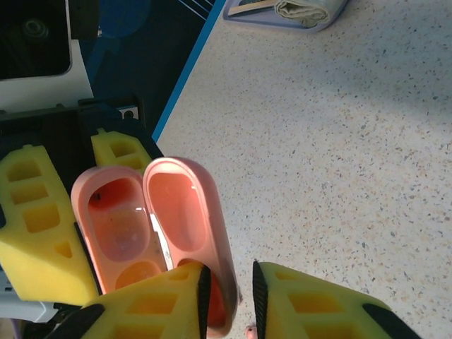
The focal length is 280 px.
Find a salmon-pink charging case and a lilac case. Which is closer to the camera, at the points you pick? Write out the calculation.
Salmon-pink charging case: at (116, 204), depth ≈ 9.3 cm
Lilac case: at (265, 17), depth ≈ 46.1 cm
Compare the depths: 9.3 < 46.1
Closer: salmon-pink charging case
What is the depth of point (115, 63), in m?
0.625
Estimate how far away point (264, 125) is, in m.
0.397
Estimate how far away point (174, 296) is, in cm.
6.9
